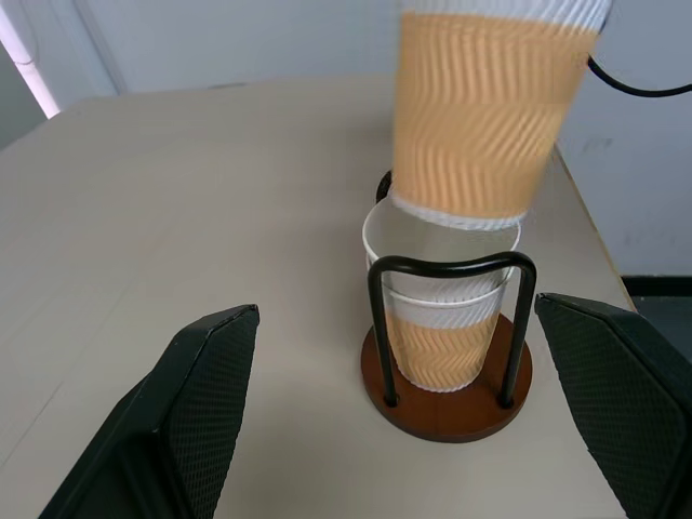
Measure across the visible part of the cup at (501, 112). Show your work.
True size ≈ 6.1 cm
Edge pixels: (396, 107), (565, 116)
Size in pixels = sqrt((565 - 396)^2 + (116 - 107)^2) = 169 px
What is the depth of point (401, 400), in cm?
24.5
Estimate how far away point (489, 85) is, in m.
0.138
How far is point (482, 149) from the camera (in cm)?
15.2
